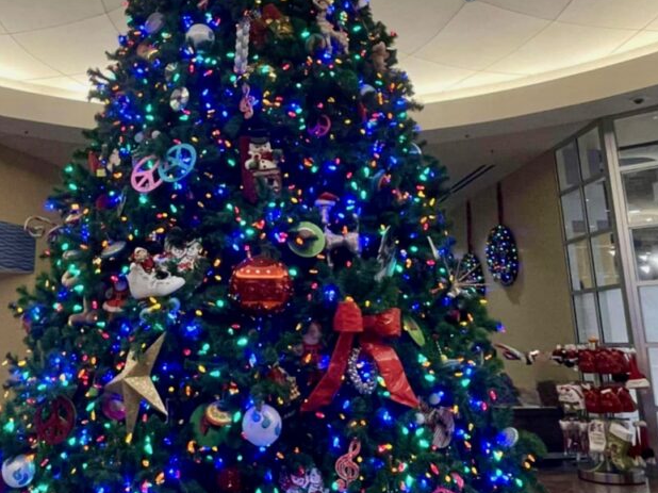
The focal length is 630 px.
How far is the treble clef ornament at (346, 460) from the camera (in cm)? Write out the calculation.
Opposite edges: (350, 441), (349, 485)
Physical span: about 13.6 cm
Span in the image = sqrt((350 - 349)^2 + (485 - 441)^2) = 44 px
Distance from the camera = focal length * physical span / span in the image = 630 * 13.6 / 44 = 194.7 cm
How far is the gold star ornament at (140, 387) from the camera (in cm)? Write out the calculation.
Opposite edges: (161, 334), (127, 440)
Physical span: about 35.0 cm
Span in the image = sqrt((161 - 127)^2 + (440 - 334)^2) = 111 px
Distance from the camera = focal length * physical span / span in the image = 630 * 35.0 / 111 = 198.6 cm
